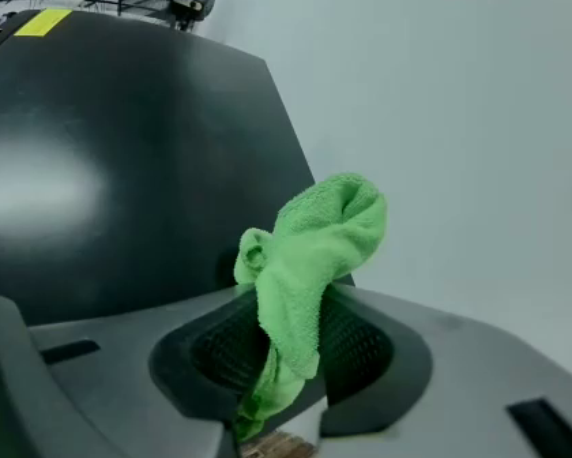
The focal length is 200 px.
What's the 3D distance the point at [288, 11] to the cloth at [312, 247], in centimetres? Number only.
85.0

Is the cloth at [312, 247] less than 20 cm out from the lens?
Yes.

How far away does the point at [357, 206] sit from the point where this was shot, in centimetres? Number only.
10.6

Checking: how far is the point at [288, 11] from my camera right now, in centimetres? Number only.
47.7

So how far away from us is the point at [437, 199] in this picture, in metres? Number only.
0.329

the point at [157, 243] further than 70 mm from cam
Yes.

